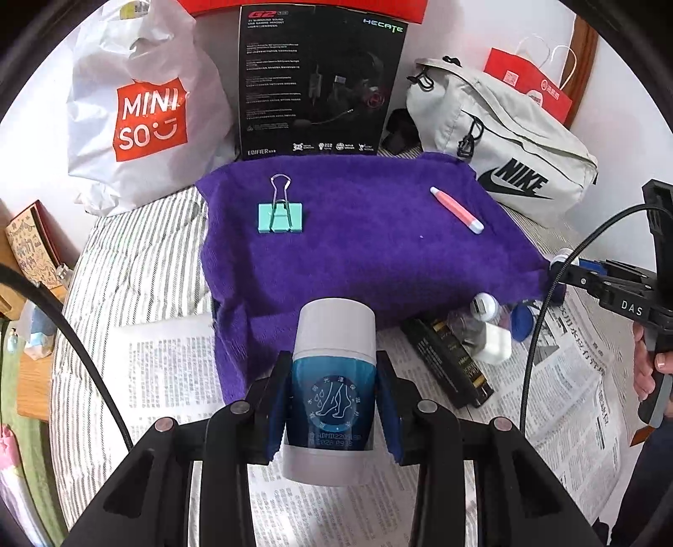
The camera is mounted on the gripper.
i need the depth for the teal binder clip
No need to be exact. 232 millimetres
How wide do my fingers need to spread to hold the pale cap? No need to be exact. 33 millimetres
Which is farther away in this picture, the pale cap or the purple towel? The purple towel
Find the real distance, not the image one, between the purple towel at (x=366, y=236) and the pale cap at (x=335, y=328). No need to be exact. 166 millimetres
